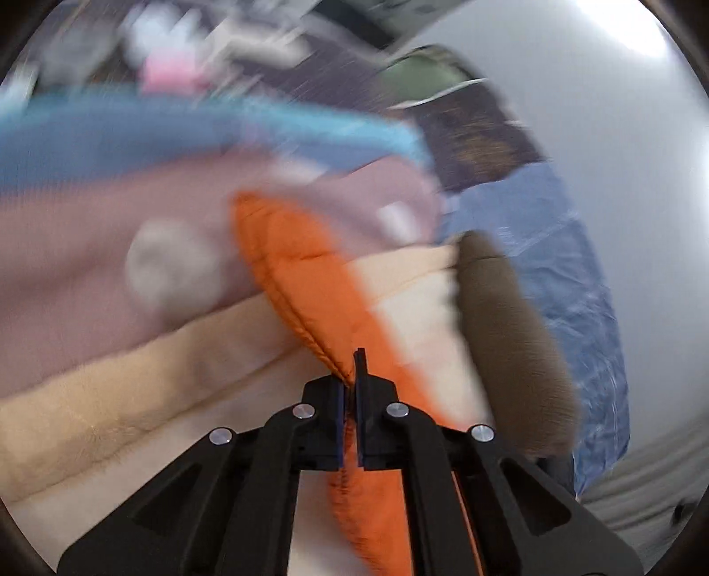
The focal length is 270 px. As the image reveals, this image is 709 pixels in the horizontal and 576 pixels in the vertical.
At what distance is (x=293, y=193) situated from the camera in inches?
9.54

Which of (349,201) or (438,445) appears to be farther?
(349,201)

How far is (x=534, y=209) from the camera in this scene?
2.470 ft

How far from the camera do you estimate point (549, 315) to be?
75.7 cm

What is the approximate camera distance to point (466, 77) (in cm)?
78.4

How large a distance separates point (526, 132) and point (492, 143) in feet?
0.599

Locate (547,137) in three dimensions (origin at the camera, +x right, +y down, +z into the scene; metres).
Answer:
(0.774, -0.614, 0.766)

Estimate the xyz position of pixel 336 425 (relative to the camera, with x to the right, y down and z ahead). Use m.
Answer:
(-0.005, 0.041, 0.077)

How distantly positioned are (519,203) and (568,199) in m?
0.255

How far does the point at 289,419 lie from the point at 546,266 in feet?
3.146

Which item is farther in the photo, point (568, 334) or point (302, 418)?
point (568, 334)

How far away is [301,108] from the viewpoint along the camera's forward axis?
27.7 cm

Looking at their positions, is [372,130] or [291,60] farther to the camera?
[372,130]

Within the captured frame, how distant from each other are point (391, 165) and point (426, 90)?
2.537 feet

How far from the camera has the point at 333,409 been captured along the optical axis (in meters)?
0.083

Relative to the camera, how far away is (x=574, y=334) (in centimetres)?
74.3

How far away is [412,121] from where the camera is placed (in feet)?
2.725

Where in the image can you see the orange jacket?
(292, 275)
